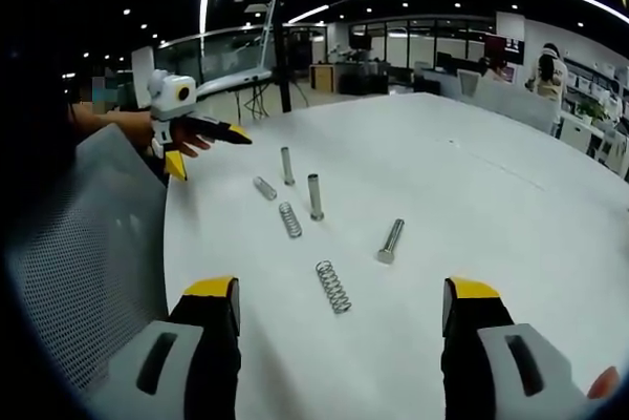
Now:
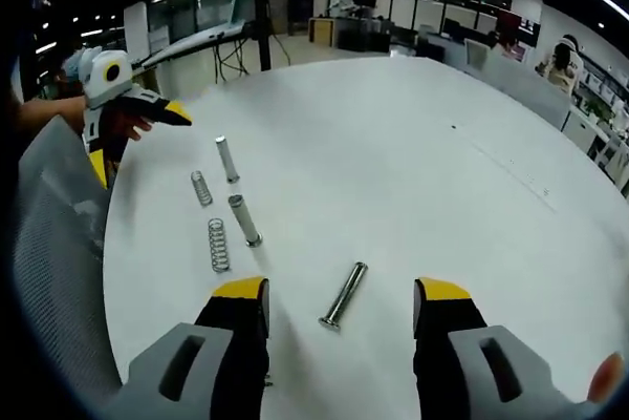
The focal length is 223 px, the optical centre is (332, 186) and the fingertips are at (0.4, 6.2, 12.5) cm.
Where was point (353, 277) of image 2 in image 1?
[396, 226]
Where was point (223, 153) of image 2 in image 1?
[285, 159]
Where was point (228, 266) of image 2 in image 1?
[300, 233]
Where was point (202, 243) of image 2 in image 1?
[274, 222]
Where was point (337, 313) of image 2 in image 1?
[389, 247]
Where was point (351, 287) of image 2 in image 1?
[396, 232]
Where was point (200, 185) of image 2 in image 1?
[263, 186]
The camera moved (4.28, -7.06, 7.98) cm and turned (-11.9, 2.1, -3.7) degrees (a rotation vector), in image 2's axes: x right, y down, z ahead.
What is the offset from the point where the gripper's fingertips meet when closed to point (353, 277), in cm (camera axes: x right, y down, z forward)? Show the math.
Same point in image 1: (396, 226)
Lens distortion: small
With the camera's turn undone = (396, 226) rotated by (11.9, -2.1, 3.7) degrees = (385, 183)
Shift in y = 183 - 277 = -94 px
Pixels from centre = 183 - 186 = -3 px
Depth = (focal length * move down - pixels from centre * move ahead) / shift = (223 * (-7.06) - (-3) * 7.98) / (-94) = (-1574.38 - (-23.94)) / (-94) = -1550.44 / (-94) = 16.5 cm
Right of the camera ~ 1.6 cm
Down from the camera ~ 7.1 cm
From the fingertips = (right, down, depth) - fingertips = (1.6, 7.1, 16.5) - (0.4, 6.2, 12.5) = (1.2, 0.9, 4.0) cm
Is that point where the fingertips would close? no
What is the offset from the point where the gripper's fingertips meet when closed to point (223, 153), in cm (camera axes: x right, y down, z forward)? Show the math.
Same point in image 1: (285, 159)
Lens distortion: too large to triangulate
Estimated depth ~ 21.5 cm
Right of the camera ~ -11.6 cm
Down from the camera ~ -3.5 cm
From the fingertips = (right, down, depth) - fingertips = (-11.6, -3.5, 21.5) - (0.4, 6.2, 12.5) = (-12.0, -9.7, 9.0) cm
Is that point where the fingertips would close? no
